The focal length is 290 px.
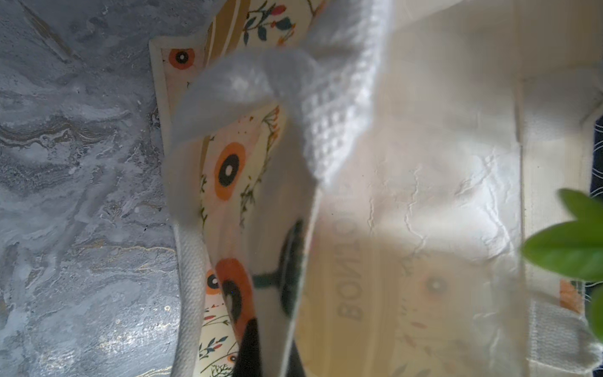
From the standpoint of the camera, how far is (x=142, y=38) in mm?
277

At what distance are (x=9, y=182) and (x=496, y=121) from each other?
1.296 ft

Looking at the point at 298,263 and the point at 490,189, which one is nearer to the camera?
the point at 298,263

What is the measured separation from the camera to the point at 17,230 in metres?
0.22

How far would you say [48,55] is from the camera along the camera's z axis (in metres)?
0.23

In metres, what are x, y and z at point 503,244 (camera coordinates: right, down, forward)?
(0.163, 0.043, 0.253)

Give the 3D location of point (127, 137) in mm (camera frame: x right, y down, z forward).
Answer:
(-174, -48, 268)

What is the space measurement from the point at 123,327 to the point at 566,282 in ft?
1.26

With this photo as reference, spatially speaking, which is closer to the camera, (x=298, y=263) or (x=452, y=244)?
(x=298, y=263)

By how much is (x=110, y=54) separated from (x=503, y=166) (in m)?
0.36

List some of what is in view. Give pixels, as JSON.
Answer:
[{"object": "white strap handle", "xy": [339, 96]}]

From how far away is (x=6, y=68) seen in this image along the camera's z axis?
0.22 m

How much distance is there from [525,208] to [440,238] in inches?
2.50

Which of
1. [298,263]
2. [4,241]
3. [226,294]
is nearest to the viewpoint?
[298,263]

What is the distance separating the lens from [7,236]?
0.21 metres

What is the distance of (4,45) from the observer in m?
0.22

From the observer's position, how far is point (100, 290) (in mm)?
253

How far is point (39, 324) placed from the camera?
22.6 cm
